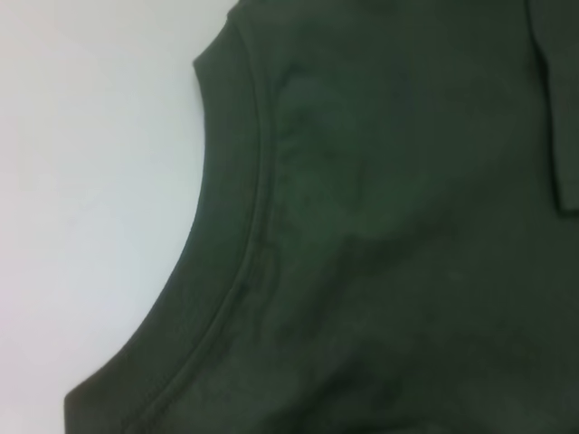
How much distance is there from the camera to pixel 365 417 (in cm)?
21.4

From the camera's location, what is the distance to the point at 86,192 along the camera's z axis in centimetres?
21.1

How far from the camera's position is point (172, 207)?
0.708 feet

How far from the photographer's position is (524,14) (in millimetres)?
251

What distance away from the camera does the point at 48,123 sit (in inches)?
8.33

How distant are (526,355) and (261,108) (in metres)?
0.150

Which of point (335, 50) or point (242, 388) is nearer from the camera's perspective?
point (242, 388)

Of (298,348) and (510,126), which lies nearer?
(298,348)

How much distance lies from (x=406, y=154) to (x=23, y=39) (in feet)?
0.519

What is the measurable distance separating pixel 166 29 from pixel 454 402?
7.51 inches

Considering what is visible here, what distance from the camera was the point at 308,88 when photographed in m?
0.228

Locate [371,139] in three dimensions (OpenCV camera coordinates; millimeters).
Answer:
(32, -33, 228)

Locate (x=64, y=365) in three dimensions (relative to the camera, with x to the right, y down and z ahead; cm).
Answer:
(-8.4, 5.3, 20.1)

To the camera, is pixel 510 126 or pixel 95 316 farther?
pixel 510 126

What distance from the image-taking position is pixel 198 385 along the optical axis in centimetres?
20.3

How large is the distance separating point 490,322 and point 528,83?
107 mm

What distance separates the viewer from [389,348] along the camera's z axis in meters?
0.216

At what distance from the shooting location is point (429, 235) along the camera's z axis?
0.742ft

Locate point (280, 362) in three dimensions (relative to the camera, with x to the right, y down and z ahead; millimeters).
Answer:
(-6, 54, 207)

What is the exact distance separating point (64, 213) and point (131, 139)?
0.124 feet

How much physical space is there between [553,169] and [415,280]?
8.3 centimetres
